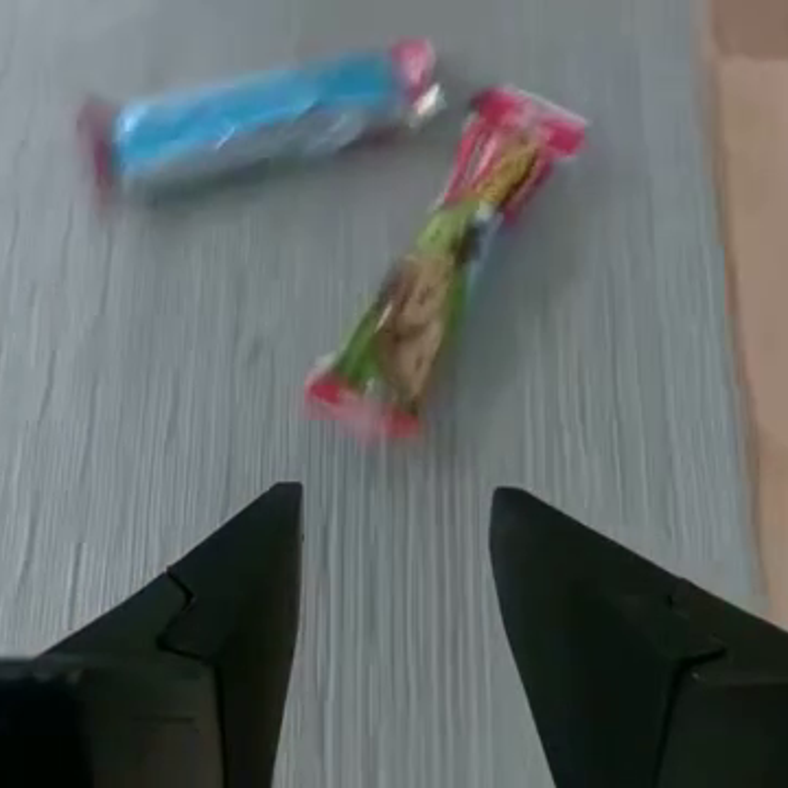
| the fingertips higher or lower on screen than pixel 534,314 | lower |
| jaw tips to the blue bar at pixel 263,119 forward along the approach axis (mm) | 178 |
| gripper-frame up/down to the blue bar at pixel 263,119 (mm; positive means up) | 64 |
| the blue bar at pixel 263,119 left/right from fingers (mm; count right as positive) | -40 |
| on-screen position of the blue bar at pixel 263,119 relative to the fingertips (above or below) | above |
